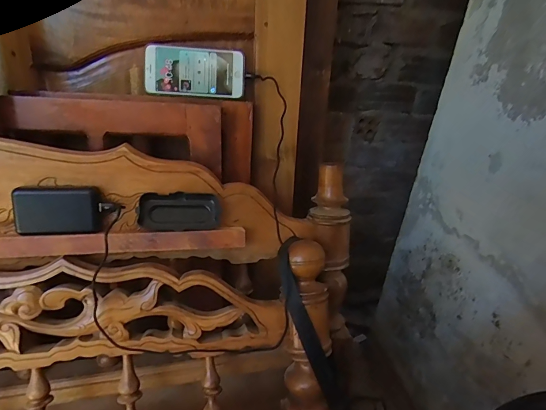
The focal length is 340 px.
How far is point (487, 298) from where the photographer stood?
0.581 meters

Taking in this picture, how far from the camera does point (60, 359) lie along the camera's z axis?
0.436 meters

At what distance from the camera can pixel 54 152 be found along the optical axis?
44.8 centimetres

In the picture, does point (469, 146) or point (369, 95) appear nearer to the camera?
point (469, 146)

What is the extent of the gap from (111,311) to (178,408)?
0.944 ft

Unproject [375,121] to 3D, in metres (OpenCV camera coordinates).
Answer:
(0.315, -0.258, 1.051)

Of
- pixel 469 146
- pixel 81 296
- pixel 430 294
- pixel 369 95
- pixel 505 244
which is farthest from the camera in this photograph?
pixel 369 95

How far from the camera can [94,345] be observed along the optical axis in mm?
448

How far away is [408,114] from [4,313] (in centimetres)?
109.0

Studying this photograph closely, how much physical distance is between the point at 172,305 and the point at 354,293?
1052 millimetres

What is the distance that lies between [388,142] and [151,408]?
0.963 meters

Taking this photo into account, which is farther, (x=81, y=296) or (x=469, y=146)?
(x=469, y=146)

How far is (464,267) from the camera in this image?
631 millimetres

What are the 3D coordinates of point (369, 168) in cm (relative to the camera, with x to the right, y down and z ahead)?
(32.3, -12.0, 113.7)

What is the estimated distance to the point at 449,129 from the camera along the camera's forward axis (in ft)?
2.160

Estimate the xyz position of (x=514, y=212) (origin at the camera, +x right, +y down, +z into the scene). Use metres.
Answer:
(0.391, 0.012, 0.551)

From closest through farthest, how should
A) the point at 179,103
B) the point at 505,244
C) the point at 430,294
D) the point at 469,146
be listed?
the point at 179,103 < the point at 505,244 < the point at 469,146 < the point at 430,294

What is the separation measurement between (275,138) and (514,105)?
1.235 feet

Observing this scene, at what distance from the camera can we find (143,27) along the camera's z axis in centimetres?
52.9

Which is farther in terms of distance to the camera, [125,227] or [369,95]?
[369,95]

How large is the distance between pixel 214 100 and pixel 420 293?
1.960 ft

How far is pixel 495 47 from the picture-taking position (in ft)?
1.806

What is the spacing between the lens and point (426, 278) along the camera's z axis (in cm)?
73.6
